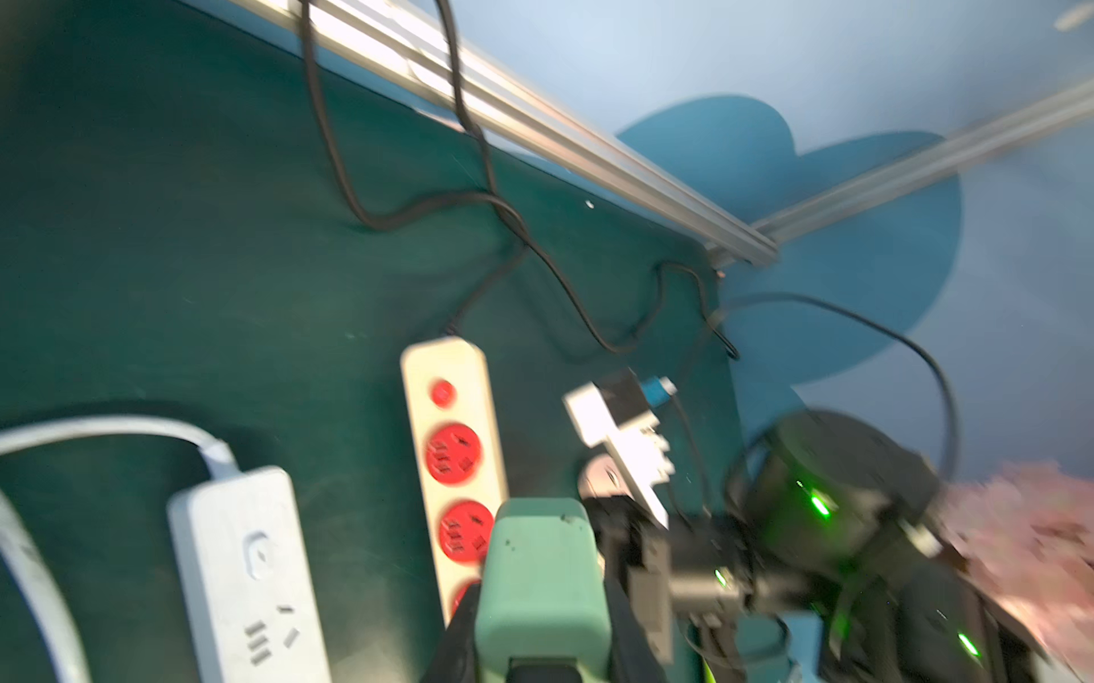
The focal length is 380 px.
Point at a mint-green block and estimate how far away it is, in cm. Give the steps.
Pixel: (545, 620)
Endpoints: (481, 590), (603, 589)
Apparent size = √((603 - 481)² + (590 - 589)²) = 122 px
Physical size ≈ 2.6 cm
Depth = focal length × physical size / apparent size = 380 × 2.6 / 122 = 8.1 cm
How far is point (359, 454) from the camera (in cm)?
25.1
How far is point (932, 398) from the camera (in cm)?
54.2
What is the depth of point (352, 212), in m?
0.272
